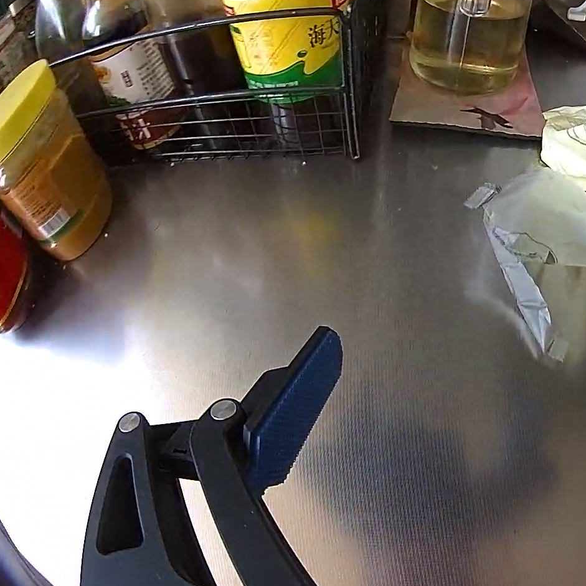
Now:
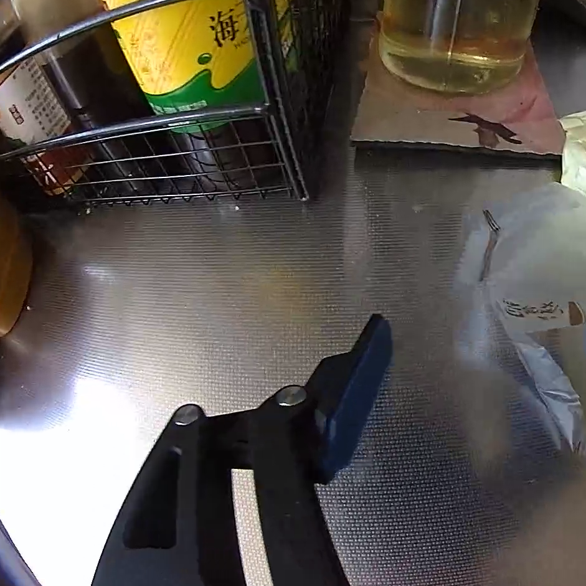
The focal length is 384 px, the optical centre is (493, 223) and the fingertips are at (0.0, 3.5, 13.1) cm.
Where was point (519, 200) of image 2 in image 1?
[509, 170]
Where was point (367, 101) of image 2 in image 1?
[401, 95]
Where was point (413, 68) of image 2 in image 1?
[434, 74]
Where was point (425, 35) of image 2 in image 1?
[443, 50]
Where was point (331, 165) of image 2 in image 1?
[374, 138]
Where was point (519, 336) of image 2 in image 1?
[506, 263]
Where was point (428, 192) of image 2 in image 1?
[443, 160]
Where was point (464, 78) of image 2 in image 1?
[472, 82]
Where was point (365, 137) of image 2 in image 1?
[400, 119]
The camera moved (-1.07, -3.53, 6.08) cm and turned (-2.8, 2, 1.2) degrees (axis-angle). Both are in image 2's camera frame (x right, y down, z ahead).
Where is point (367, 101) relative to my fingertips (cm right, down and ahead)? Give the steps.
Same point in image 1: (401, 95)
Lens distortion: too large to triangulate
Depth by eye ≈ 17.0 cm
Right of the camera ≈ -6.0 cm
Down from the camera ≈ -5.8 cm
Offset = (right, down, depth) − fingertips = (-6.0, -5.8, 17.0) − (0.0, 3.5, 13.1) = (-6.0, -9.3, 3.9) cm
If I closed now, would that point be between the fingertips? no
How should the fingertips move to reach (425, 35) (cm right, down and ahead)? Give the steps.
Same point in image 1: (443, 50)
Lens distortion: too large to triangulate
Depth by eye ≈ 16.0 cm
Right of the camera ≈ -3.2 cm
Down from the camera ≈ -8.6 cm
Offset = (right, down, depth) − fingertips = (-3.2, -8.6, 16.0) − (0.0, 3.5, 13.1) = (-3.2, -12.1, 2.9) cm
If I closed now, would that point be between the fingertips? no
